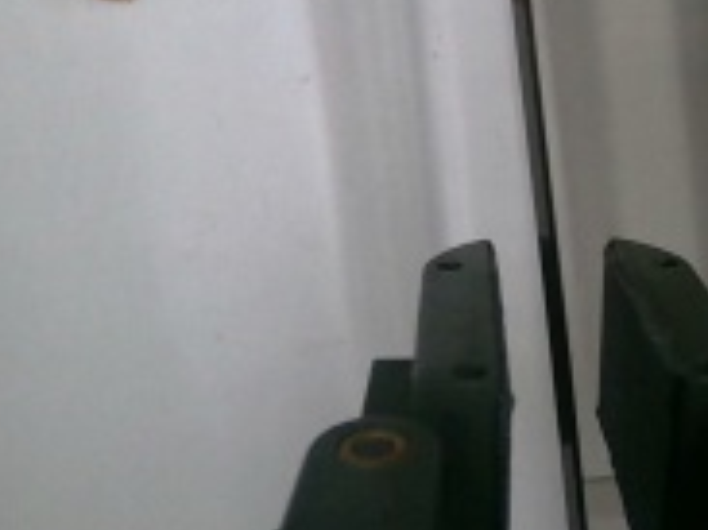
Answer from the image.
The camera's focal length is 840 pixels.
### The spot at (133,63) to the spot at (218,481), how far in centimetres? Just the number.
7.3

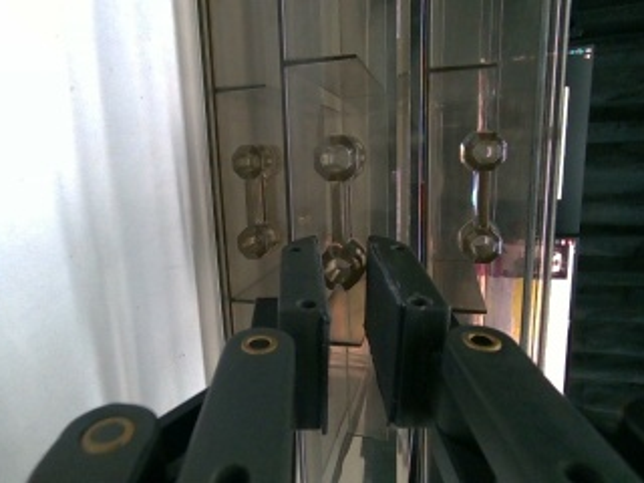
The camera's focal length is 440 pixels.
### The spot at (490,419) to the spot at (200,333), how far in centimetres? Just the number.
10.5

